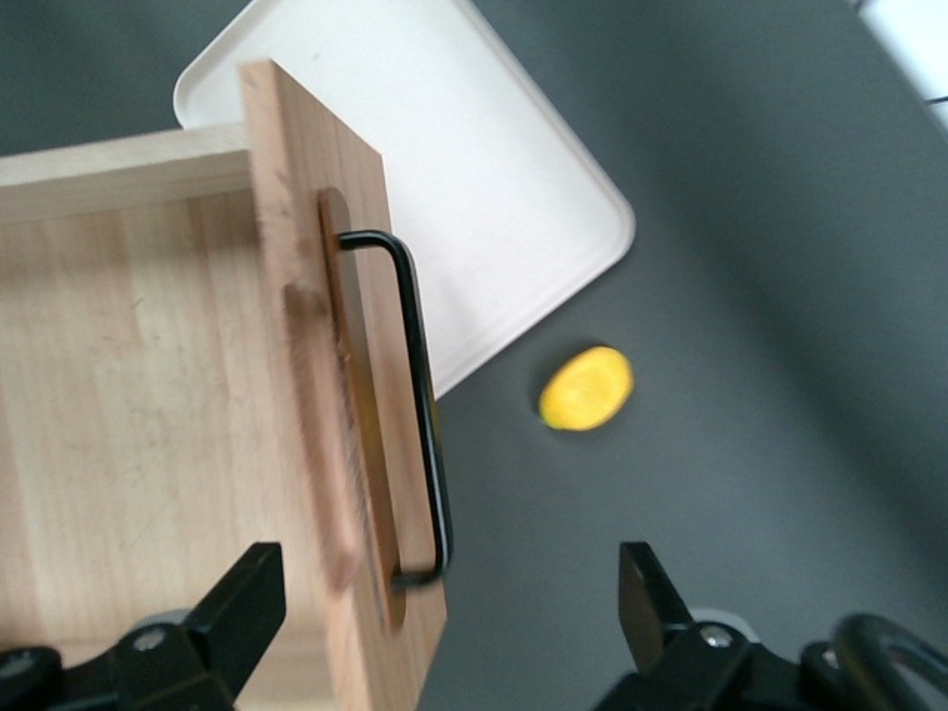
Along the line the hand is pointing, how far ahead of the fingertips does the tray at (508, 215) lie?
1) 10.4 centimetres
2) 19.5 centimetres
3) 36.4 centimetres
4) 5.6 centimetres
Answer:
3) 36.4 centimetres
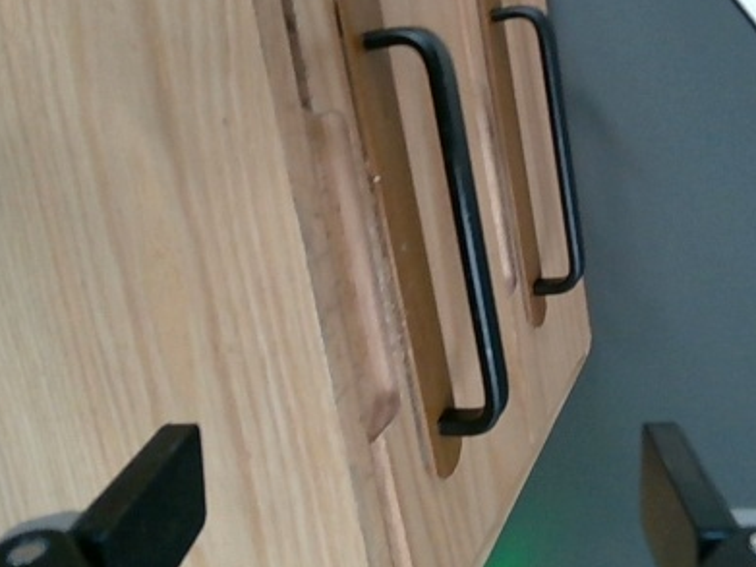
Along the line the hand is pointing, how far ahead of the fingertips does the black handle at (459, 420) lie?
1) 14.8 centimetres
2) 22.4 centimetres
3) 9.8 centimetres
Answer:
1) 14.8 centimetres
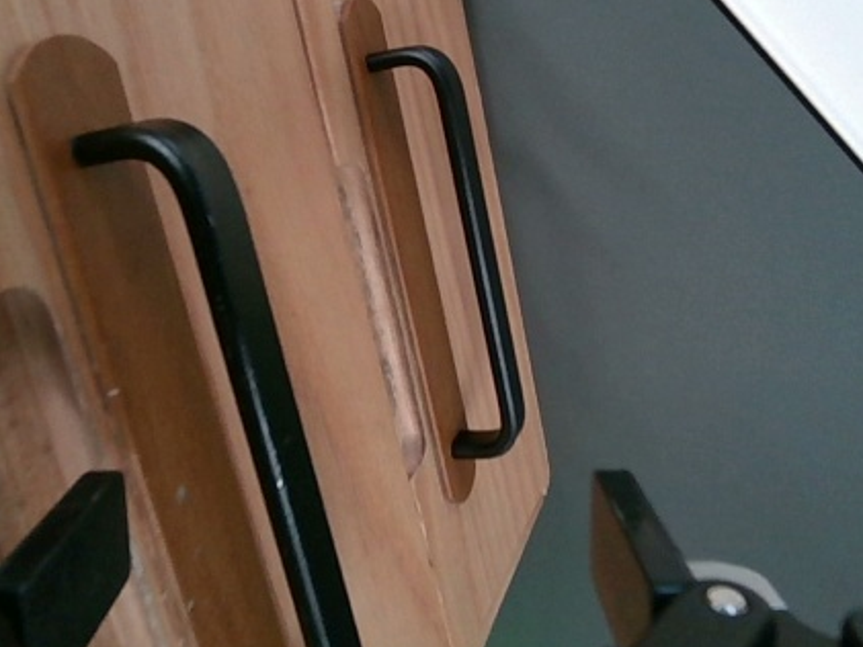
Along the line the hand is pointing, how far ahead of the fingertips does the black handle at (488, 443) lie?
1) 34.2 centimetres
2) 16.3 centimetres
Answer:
2) 16.3 centimetres
